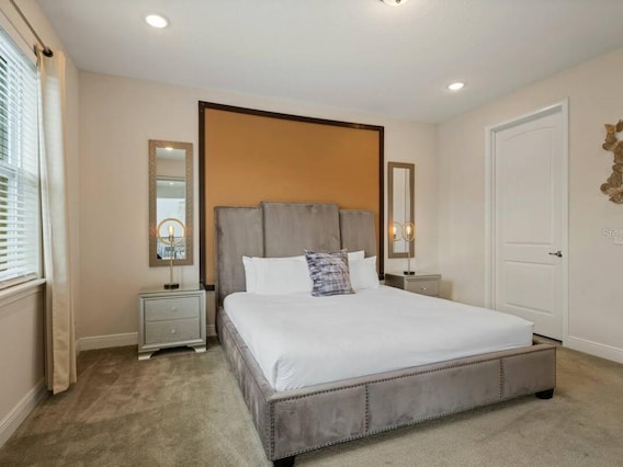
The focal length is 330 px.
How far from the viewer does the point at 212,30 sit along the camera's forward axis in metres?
2.51

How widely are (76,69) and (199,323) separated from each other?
2.66 meters

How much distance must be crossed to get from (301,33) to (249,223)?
1.85m

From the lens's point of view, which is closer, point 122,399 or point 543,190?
point 122,399

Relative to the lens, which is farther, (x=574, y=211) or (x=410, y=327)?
(x=574, y=211)

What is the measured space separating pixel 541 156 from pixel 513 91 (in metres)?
0.80

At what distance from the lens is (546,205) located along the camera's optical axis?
11.3ft

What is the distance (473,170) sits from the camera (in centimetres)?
423

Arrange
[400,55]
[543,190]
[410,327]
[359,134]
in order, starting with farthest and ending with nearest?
[359,134], [543,190], [400,55], [410,327]

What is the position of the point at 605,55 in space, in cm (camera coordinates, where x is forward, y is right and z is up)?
(291, 258, 156)

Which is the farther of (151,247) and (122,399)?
(151,247)

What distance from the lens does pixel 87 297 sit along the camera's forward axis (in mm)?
3114

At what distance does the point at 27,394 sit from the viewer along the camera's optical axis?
2.01 meters

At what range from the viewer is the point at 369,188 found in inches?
168

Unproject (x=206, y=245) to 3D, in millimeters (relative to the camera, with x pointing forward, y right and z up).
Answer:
(3485, -1123, -124)

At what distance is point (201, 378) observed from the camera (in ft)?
8.24

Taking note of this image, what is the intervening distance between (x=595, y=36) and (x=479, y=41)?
903 mm

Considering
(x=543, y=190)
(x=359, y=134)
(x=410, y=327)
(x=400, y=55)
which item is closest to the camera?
(x=410, y=327)

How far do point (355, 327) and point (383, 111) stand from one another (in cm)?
314

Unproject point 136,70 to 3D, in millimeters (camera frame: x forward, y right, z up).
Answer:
(3123, -1687, 1569)

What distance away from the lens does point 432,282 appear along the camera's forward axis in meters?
4.10

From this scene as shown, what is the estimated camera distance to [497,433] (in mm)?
1845

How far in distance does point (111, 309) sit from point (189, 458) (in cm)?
211
